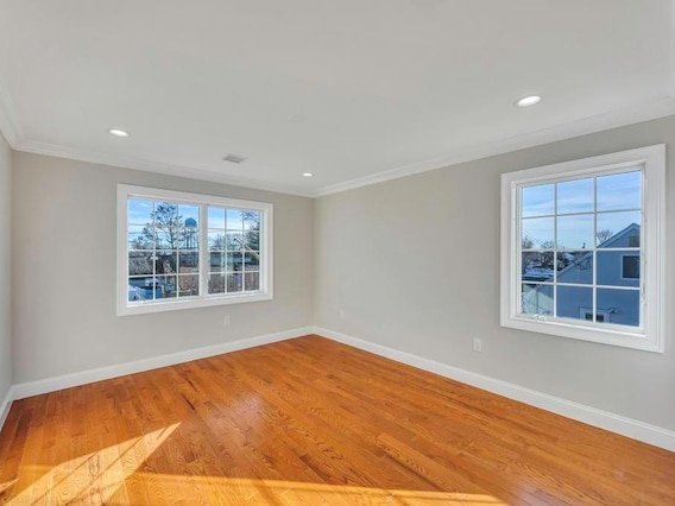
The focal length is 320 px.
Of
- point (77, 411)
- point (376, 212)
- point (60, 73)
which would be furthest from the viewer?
point (376, 212)

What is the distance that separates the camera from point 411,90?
2126 millimetres

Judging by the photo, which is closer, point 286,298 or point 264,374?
point 264,374

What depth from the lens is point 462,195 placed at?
3.49m

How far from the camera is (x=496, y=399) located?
3.10 m

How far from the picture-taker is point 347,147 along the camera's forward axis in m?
3.24

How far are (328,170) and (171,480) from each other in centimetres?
336

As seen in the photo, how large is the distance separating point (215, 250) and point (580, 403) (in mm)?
4219

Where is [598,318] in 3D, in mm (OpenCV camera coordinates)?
(2135, 542, 2736)

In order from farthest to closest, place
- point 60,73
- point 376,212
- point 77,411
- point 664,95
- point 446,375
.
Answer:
point 376,212, point 446,375, point 77,411, point 664,95, point 60,73

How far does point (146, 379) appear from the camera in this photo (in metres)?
3.42

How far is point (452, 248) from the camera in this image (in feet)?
11.8

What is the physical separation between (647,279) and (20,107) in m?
4.70

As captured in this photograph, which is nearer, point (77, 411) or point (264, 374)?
point (77, 411)

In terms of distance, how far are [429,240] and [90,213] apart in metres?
3.70

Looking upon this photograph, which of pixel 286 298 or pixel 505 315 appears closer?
pixel 505 315

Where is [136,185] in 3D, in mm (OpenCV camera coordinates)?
(-2296, -763, 3606)

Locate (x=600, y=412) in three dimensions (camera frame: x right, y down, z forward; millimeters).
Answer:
(2073, 1263, 2632)

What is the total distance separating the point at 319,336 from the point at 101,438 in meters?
3.22

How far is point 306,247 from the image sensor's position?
536 cm

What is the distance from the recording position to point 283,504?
5.87ft

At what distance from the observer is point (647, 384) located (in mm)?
2445

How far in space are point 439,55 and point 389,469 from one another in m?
2.48
